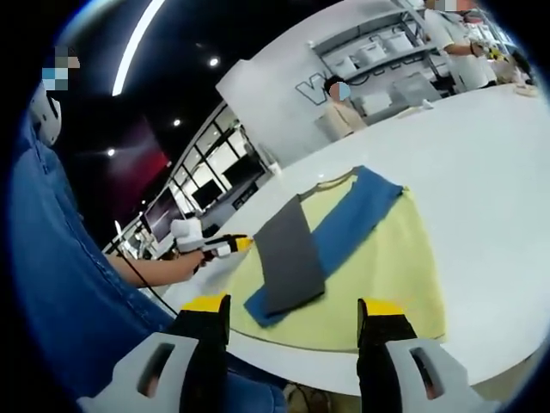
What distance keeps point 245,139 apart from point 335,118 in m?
1.826

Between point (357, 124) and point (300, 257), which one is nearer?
point (300, 257)

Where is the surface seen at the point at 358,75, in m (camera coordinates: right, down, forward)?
(1.050, -2.024, 1.896)

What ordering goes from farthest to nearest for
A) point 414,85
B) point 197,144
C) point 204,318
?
point 197,144
point 414,85
point 204,318

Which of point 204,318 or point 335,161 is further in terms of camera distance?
point 335,161

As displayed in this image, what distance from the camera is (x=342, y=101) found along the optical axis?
138.3 centimetres

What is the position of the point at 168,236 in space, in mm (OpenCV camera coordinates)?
(-662, 117, 871)

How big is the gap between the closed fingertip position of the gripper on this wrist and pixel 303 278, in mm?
121

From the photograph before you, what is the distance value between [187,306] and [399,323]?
0.107 meters

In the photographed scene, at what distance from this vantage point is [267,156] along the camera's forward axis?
2.765m

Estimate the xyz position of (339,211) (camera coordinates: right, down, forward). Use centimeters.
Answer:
(10.4, -0.8, 34.2)

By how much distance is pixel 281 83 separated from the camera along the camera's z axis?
2318 mm

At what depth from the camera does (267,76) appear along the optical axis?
228.5cm

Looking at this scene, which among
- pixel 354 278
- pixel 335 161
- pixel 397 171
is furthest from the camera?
pixel 335 161

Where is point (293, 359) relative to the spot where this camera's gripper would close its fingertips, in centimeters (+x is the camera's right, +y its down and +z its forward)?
(-0.4, 9.3, 1.7)

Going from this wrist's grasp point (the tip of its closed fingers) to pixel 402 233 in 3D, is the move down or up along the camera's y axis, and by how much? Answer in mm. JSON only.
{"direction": "up", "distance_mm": 32}

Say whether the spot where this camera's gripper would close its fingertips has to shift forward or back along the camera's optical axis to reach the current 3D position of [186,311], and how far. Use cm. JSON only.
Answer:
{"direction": "back", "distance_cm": 5.5}

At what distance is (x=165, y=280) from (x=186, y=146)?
207.08 inches

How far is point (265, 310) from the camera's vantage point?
22.9 cm

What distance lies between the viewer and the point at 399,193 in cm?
25.9

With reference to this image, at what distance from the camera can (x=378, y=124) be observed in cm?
87.4

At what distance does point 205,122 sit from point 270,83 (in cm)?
222.6

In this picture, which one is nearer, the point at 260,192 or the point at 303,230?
the point at 303,230

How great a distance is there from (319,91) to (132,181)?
2.671m

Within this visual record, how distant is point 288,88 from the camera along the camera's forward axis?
234.9cm

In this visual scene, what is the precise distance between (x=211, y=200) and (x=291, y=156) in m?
1.597

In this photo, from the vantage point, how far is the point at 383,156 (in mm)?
446
